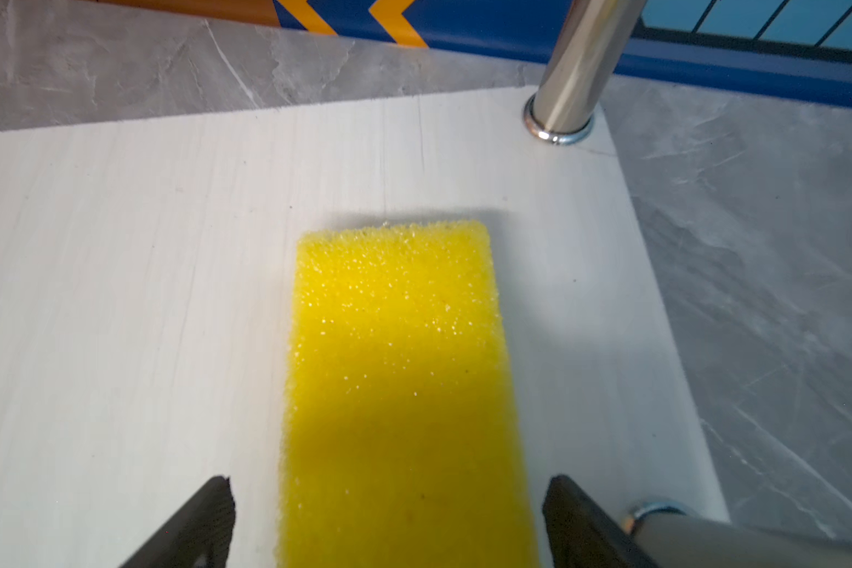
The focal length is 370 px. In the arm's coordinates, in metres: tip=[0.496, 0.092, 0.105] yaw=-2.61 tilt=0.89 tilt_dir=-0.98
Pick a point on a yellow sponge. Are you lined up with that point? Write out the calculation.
Yellow sponge: pixel (393, 336)
Spot straight below the gripper: (391, 493)
Error right in the picture ≈ 0.001 m
Error up in the picture ≈ 0.041 m
Picture right, in the arm's axes = (cos(yaw), sin(yaw)) = (cos(-2.61), sin(-2.61)) = (-0.862, -0.507)
Picture up, in the arm's axes = (-sin(yaw), cos(yaw)) = (0.507, -0.862)
Move = error right · picture right + error up · picture up = 0.001 · (-0.862, -0.507) + 0.041 · (0.507, -0.862) = (0.020, -0.036) m
Target = tip + move = (0.496, 0.092) + (0.020, -0.036) = (0.516, 0.056) m
Distance to move = √(0.020² + (-0.036)²) = 0.041 m
Lined up (within 0.02 m)? 0.041 ≥ 0.02, so no
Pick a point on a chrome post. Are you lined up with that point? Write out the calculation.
Chrome post: pixel (580, 51)
Spot straight below the gripper: (391, 493)
Error right in the picture ≈ 0.072 m
Error up in the picture ≈ 0.135 m
Picture right, in the arm's axes = (cos(yaw), sin(yaw)) = (cos(-2.61), sin(-2.61)) = (-0.862, -0.507)
Picture up, in the arm's axes = (-sin(yaw), cos(yaw)) = (0.507, -0.862)
Move = error right · picture right + error up · picture up = 0.072 · (-0.862, -0.507) + 0.135 · (0.507, -0.862) = (0.006, -0.153) m
Target = tip + move = (0.496, 0.092) + (0.006, -0.153) = (0.502, -0.061) m
Distance to move = √(0.006² + (-0.153)²) = 0.153 m
Lined up (within 0.02 m)? 0.153 ≥ 0.02, so no
